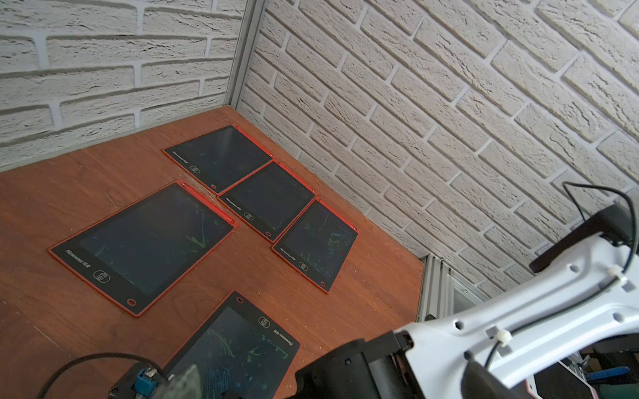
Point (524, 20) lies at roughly 47.8 cm from the camera.
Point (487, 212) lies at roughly 62.9 cm from the camera.
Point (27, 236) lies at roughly 36.8 cm from the camera.
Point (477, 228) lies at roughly 65.5 cm from the camera.
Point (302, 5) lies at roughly 62.5 cm from the camera.
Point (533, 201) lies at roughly 57.8 cm from the camera.
